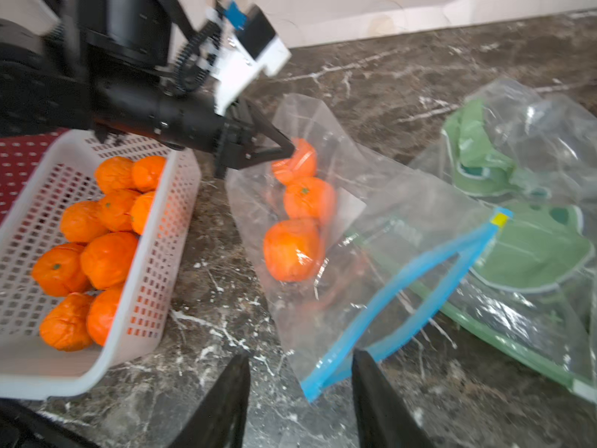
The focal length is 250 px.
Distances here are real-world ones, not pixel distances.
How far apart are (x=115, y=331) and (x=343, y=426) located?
0.239m

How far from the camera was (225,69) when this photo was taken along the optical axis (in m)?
0.237

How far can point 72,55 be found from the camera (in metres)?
0.187

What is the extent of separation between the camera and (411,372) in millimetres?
256

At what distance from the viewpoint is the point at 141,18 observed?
7.66 inches

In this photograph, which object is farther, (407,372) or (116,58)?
(407,372)

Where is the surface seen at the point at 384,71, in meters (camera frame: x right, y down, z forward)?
(0.159, -0.261, 0.459)

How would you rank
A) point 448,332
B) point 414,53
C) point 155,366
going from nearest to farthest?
point 448,332 → point 155,366 → point 414,53

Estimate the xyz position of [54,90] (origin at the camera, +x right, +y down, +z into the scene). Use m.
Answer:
(-0.177, -0.090, 0.182)

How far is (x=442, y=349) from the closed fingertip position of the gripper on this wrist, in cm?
23.1

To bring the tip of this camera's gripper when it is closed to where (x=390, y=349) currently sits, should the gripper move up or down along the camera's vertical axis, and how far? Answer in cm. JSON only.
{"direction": "down", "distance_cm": 7.4}

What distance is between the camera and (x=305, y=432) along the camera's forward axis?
258mm

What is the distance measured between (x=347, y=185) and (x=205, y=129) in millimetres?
206

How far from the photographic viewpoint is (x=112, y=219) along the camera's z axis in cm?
36.8

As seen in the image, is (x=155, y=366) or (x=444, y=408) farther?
(x=155, y=366)

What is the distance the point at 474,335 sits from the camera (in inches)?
10.10

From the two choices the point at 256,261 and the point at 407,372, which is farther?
the point at 256,261

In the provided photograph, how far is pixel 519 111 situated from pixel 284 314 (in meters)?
0.352

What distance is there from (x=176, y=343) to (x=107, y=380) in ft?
0.340

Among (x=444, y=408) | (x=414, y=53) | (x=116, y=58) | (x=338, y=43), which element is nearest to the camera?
(x=116, y=58)

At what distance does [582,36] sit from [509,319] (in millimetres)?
453

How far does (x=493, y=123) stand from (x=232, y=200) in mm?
367

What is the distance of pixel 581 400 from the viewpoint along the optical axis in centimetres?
21.8

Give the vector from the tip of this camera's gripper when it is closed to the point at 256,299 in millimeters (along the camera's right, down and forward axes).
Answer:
(-56, 42, 235)

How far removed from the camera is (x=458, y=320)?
0.252m

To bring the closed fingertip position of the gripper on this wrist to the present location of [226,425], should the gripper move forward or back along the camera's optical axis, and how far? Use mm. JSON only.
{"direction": "back", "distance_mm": 26}

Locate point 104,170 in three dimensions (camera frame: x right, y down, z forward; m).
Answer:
(-0.315, -0.081, 0.409)
